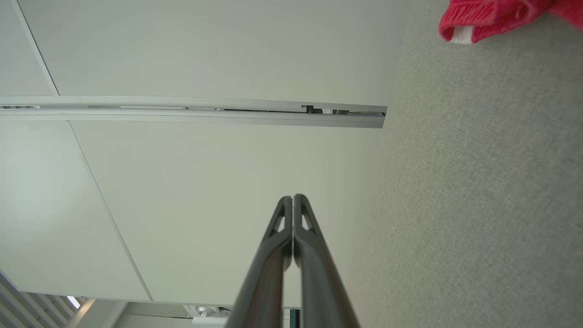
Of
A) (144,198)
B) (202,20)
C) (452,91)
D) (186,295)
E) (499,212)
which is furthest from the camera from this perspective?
(186,295)

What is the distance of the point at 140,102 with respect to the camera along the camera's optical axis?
56.6cm

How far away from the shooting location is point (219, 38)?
50.0 centimetres

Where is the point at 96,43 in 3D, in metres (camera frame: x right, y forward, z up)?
(-0.448, 0.498, 0.277)

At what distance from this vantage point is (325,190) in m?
0.70

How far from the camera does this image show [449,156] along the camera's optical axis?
0.20m

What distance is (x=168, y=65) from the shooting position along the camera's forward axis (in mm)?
527

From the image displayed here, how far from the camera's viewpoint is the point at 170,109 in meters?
0.58

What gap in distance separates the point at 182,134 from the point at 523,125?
0.65 metres

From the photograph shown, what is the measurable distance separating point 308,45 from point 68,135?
69.6 cm

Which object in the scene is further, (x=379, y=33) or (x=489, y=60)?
(x=379, y=33)

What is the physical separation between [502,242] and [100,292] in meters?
1.41

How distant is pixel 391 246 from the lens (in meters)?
0.32

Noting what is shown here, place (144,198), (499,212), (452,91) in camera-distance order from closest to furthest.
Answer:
(499,212), (452,91), (144,198)

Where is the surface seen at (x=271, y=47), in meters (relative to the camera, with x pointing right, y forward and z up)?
(-0.042, 0.510, 0.266)

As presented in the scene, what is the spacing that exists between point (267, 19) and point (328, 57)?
0.16 m

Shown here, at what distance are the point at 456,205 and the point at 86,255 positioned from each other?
1.20 metres

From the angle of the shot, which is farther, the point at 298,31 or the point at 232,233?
the point at 232,233

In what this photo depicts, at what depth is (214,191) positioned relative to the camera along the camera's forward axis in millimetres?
698

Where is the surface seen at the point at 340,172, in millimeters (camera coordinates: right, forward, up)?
(151, 669, -28)

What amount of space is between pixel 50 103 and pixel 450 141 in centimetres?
86.9

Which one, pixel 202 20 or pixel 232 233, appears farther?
pixel 232 233

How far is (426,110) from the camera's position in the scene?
0.813 ft
